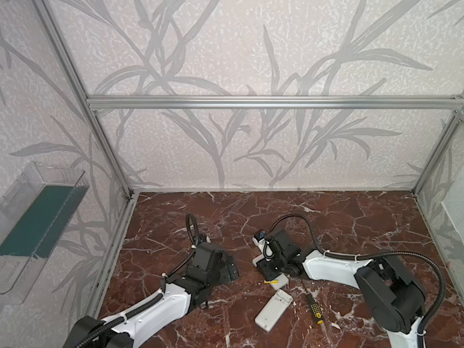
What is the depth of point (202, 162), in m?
1.19
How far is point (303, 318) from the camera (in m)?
0.91
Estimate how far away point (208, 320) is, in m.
0.91
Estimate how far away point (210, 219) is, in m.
1.16
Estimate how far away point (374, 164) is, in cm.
121.0
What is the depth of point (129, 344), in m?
0.44
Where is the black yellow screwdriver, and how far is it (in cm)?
(317, 312), 89.6 cm
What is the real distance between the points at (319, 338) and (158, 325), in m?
0.51
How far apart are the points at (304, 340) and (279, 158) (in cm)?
66.0
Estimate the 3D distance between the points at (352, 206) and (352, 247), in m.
0.20
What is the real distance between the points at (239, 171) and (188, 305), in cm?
70.9
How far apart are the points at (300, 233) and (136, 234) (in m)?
0.60
